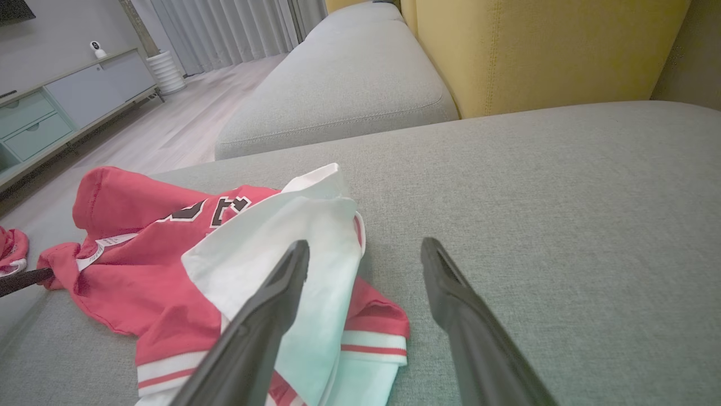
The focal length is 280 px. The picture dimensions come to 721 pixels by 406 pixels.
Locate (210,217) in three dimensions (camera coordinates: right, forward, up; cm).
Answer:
(-12.7, 23.1, 0.6)

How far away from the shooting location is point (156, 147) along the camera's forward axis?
1730 mm

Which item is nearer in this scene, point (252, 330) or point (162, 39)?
point (252, 330)

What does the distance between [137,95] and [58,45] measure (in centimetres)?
62.0

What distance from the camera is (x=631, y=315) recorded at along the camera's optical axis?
15.7 centimetres

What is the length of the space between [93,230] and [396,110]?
1.670 feet

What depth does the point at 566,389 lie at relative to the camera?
0.465 feet

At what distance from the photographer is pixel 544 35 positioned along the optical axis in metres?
0.40

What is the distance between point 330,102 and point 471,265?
0.52 meters

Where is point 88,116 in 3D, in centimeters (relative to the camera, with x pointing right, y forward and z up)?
(-202.7, 196.3, 81.0)

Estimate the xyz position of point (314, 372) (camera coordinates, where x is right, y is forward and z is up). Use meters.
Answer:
(-0.025, 0.148, -0.079)

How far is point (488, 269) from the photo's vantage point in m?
0.20

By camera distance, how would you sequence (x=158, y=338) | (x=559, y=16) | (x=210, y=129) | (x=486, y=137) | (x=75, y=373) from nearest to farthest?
(x=158, y=338), (x=75, y=373), (x=486, y=137), (x=559, y=16), (x=210, y=129)

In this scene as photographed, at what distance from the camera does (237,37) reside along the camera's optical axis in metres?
3.27

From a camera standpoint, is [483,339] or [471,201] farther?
[471,201]

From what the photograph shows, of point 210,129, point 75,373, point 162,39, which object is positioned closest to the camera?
point 75,373

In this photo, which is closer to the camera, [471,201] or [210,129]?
[471,201]

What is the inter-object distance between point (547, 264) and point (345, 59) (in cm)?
81.4

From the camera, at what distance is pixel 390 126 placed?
562 mm

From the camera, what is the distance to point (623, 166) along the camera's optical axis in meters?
0.25

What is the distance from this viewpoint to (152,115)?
2385mm

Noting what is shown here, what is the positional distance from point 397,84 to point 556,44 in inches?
11.77

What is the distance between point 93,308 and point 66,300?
0.07 metres
